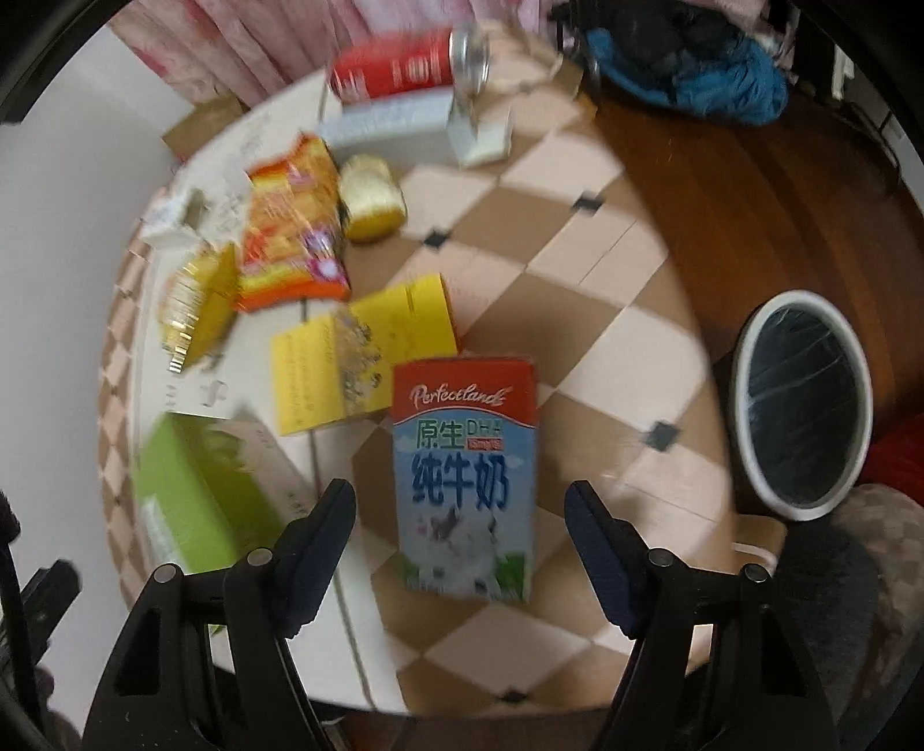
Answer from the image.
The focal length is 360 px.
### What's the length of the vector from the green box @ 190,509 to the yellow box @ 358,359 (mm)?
105 mm

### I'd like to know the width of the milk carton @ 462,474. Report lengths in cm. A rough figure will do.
4 cm

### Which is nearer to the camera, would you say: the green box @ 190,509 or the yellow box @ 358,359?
The green box

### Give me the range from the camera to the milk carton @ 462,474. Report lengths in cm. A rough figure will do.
10 cm

